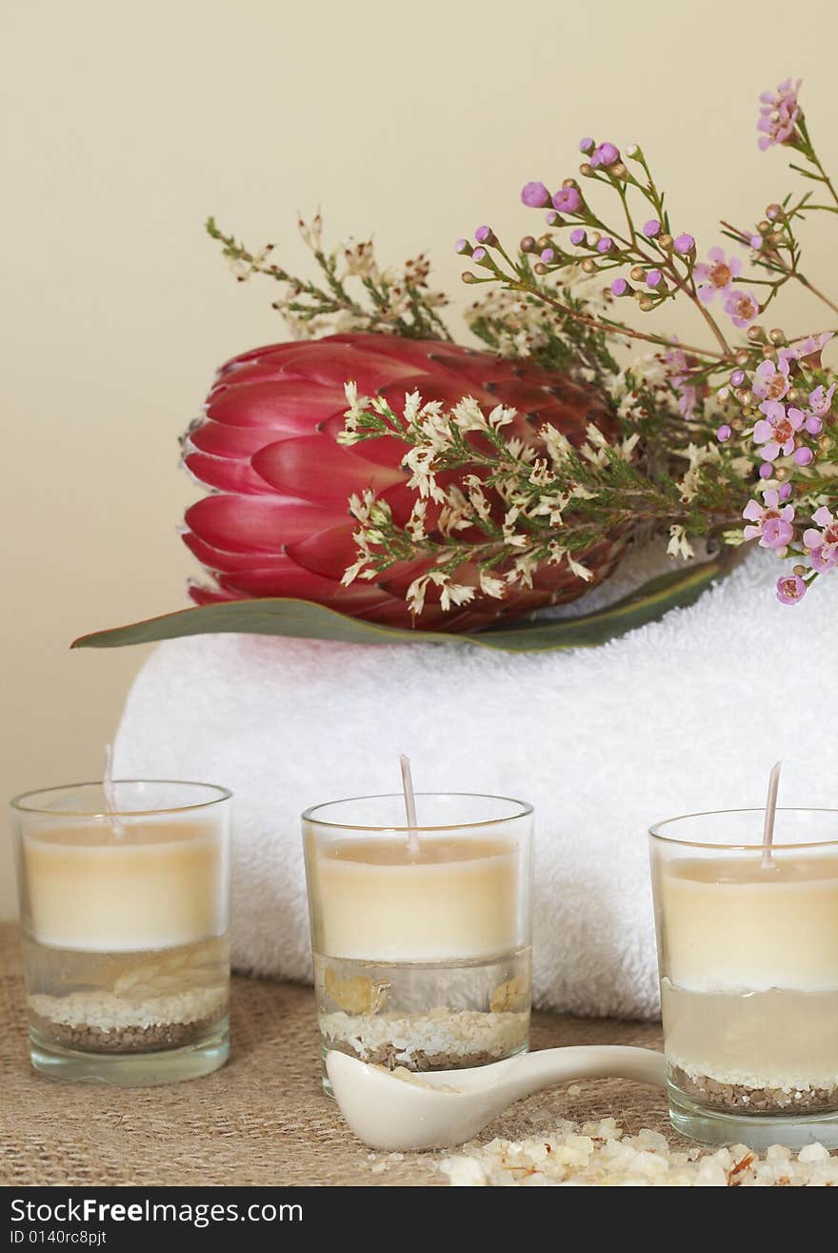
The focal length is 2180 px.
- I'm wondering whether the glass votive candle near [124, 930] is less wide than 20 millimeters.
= No
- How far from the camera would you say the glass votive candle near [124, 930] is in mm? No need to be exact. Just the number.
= 527
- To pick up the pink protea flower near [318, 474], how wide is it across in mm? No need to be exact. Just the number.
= 74
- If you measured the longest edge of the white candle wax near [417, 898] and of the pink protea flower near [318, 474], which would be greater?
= pink protea flower
